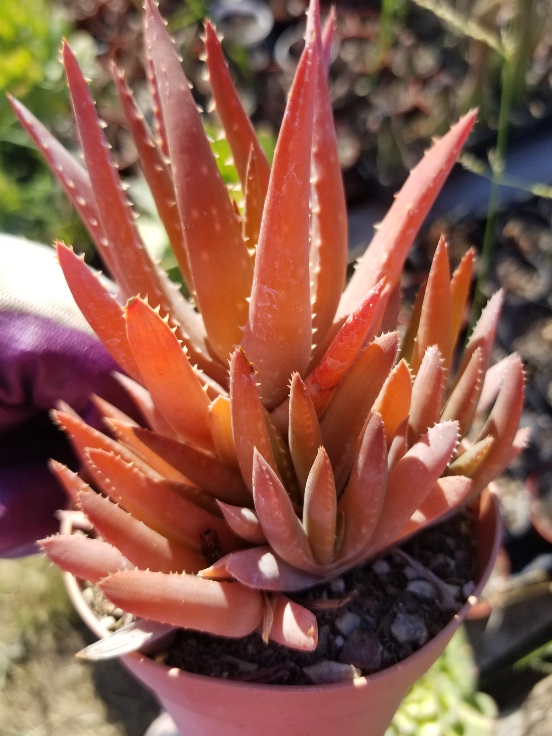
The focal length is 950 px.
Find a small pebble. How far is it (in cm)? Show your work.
Location: (331, 672)
Edge pixels: (302, 670), (361, 673)
Size in pixels = √((361 - 302)² + (673 - 670)²) = 59 px
Actual size ≈ 1.5 cm
Depth = focal length · actual size / size in pixels = 950 · 1.5 / 59 = 24.2 cm
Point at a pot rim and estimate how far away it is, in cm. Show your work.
Location: (325, 687)
Edge pixels: (93, 632), (476, 599)
Size in pixels = √((476 - 93)² + (632 - 599)²) = 384 px
Actual size ≈ 10.0 cm
Depth = focal length · actual size / size in pixels = 950 · 10.0 / 384 = 24.7 cm
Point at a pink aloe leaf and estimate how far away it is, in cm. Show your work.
Location: (286, 249)
Edge pixels: (271, 405), (310, 43)
Size in pixels = √((310 - 271)² + (405 - 43)²) = 364 px
Actual size ≈ 8.0 cm
Depth = focal length · actual size / size in pixels = 950 · 8.0 / 364 = 20.9 cm
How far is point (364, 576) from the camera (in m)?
0.26
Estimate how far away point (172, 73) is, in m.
0.21
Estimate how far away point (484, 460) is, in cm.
25.2
